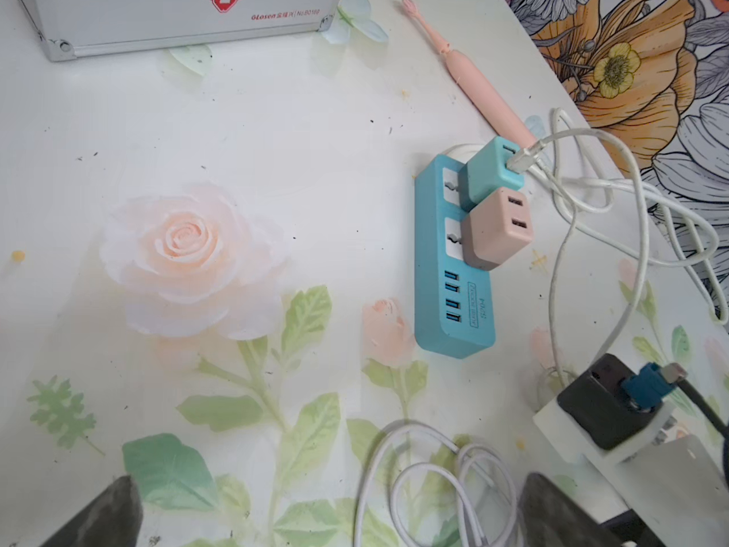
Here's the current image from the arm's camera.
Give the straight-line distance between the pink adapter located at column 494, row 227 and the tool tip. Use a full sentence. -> The distance separating the pink adapter located at column 494, row 227 from the fingertips is 233 mm.
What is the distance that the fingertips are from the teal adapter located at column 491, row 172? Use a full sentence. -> Right now, the teal adapter located at column 491, row 172 is 269 mm from the gripper tips.
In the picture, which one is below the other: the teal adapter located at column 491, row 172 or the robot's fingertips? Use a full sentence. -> The robot's fingertips appear below the teal adapter located at column 491, row 172 in the picture.
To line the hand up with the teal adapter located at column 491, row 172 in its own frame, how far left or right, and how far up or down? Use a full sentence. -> In the gripper's own frame, pointing the fingers straight at the teal adapter located at column 491, row 172 calls for a shift of 121 mm right and 23 mm up.
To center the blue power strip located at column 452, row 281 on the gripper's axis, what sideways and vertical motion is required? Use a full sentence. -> The alignment correction needed for the blue power strip located at column 452, row 281 in the tool frame is 89 mm right and 45 mm down.
